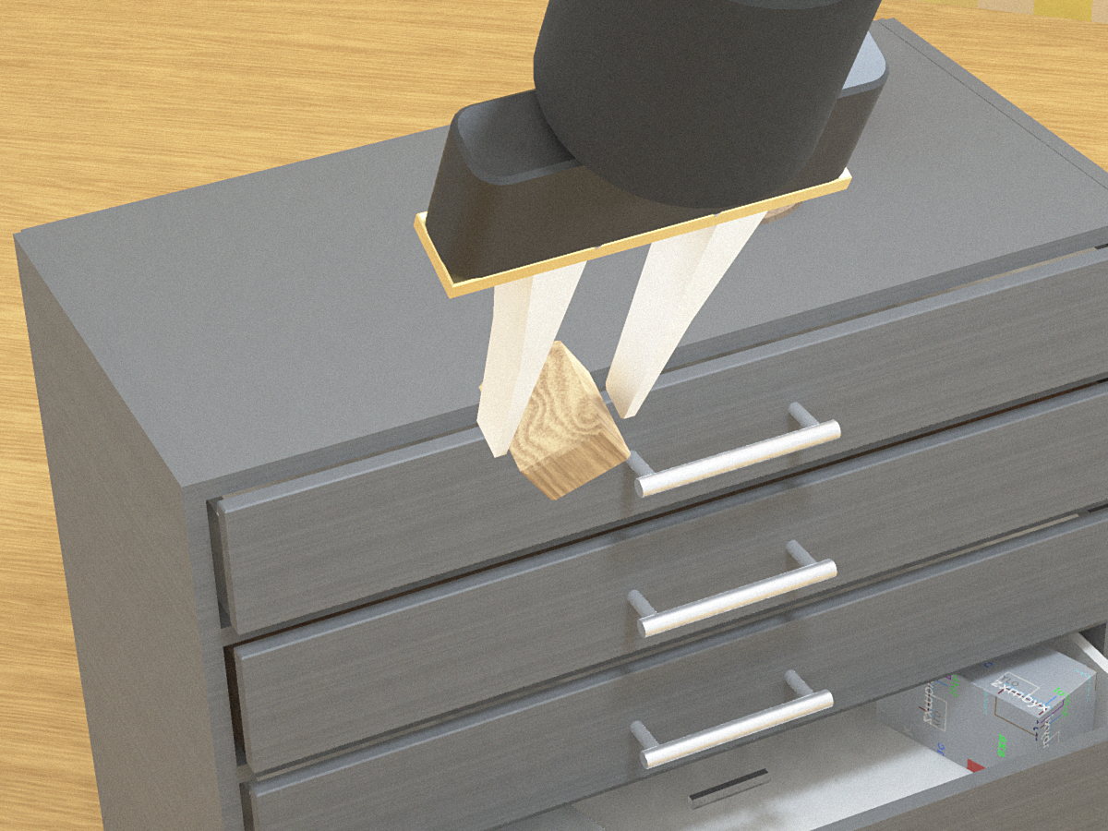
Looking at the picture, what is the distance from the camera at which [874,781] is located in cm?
188.1

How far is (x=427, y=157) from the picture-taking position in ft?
5.926

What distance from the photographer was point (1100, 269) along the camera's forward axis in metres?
1.706

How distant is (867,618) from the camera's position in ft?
5.788

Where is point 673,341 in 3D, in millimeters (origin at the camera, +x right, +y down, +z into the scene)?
(33, -20, 794)

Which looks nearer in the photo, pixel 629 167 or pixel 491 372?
pixel 629 167

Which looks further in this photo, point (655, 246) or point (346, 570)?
point (346, 570)

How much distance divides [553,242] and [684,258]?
0.065m

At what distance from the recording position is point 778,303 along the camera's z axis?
164.6 centimetres

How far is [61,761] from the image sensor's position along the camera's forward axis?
2.099 meters

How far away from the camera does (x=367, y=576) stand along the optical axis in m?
1.576

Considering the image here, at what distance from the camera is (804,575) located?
1674 millimetres

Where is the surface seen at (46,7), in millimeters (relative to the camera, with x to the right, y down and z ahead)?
(-557, -447, 3181)

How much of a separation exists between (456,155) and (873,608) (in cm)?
111.8

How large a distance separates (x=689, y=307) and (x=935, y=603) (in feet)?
3.399

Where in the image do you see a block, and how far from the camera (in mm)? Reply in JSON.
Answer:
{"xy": [565, 428], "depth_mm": 808}

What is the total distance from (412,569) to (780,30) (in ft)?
3.245

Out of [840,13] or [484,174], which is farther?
[484,174]
